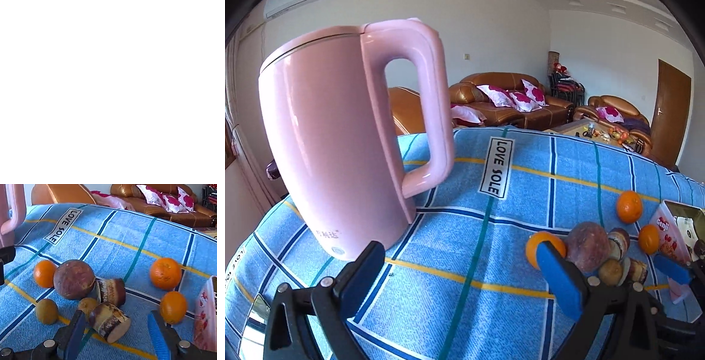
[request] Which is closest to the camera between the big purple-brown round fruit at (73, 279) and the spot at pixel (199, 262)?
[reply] Looks like the big purple-brown round fruit at (73, 279).
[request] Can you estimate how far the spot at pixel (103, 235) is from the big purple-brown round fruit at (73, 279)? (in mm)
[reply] Somewhere around 132 millimeters.
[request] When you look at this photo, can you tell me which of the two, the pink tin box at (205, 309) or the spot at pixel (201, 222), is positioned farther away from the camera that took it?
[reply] The spot at pixel (201, 222) lies farther out.
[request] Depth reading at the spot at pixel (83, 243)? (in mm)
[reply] Roughly 265 millimeters.
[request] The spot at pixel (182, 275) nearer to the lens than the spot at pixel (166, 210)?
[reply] yep
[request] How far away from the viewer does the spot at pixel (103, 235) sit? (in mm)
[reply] Around 269 millimeters.
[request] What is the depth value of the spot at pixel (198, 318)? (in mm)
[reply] 159 millimeters from the camera.
